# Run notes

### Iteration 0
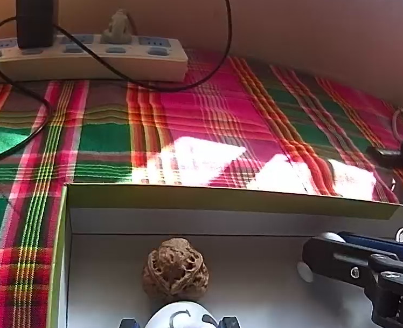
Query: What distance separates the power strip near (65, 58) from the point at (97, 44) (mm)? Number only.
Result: 45

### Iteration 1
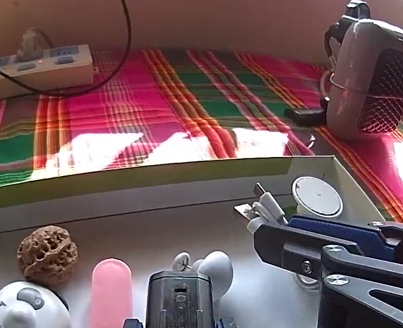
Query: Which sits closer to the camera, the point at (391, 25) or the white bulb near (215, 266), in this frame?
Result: white bulb near (215, 266)
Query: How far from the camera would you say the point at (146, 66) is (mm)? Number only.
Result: 401
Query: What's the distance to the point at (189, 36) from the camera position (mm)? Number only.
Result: 474
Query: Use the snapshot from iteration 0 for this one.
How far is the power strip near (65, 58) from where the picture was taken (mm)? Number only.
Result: 288
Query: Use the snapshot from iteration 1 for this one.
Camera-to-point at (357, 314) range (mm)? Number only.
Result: 74
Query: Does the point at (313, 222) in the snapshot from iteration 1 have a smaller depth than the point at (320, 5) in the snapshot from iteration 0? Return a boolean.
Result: true
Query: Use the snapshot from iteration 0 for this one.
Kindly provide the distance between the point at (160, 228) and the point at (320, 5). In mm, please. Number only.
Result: 415
